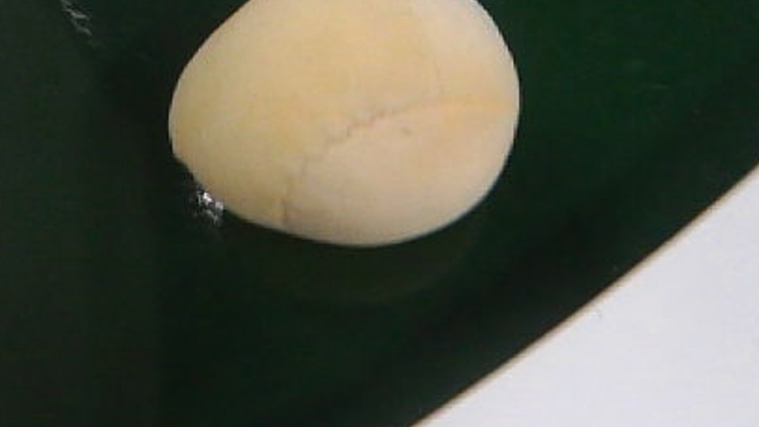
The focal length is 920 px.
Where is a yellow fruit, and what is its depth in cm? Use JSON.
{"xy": [347, 98], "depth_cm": 22.2}
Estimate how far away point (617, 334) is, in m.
0.262
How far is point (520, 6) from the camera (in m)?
0.308
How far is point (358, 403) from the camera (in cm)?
26.1
